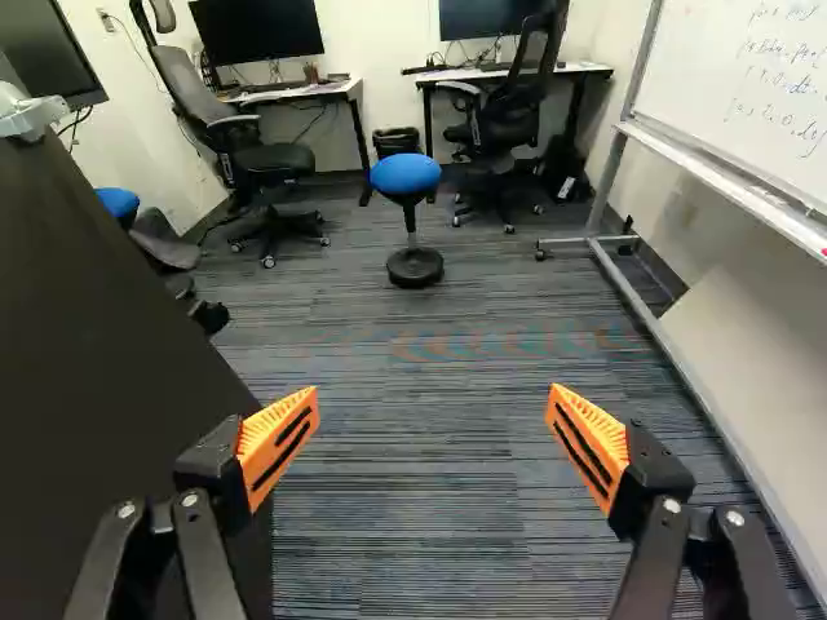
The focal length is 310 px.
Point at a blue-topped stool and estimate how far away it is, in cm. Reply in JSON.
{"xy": [403, 177], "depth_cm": 128.5}
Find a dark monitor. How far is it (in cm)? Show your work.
Pixel: (242, 31)
Edge pixels: (200, 33), (317, 23)
Size in pixels = sqrt((317 - 200)^2 + (33 - 23)^2) = 117 px
Physical size: about 80.7 cm
Distance from the camera = focal length * physical size / size in pixels = 310 * 80.7 / 117 = 213.8 cm
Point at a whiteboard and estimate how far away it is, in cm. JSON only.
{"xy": [737, 70], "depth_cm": 79.1}
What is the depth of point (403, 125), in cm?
254.4
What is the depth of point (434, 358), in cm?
131.8
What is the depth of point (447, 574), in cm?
80.5
